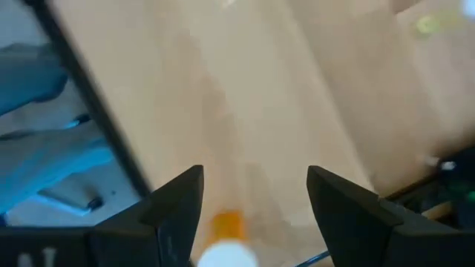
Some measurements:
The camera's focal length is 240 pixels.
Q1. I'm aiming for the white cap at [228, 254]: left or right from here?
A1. Left, judging by the image.

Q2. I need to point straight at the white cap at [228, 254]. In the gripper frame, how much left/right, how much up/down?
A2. It's 1.6 centimeters left and 9.0 centimeters down.

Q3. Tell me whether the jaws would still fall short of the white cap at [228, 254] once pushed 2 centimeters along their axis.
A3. Yes

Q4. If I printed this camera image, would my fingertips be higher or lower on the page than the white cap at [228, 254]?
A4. The fingertips are higher in the camera image.

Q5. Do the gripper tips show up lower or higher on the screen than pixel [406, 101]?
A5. In the image, the gripper tips appear lower than pixel [406, 101].

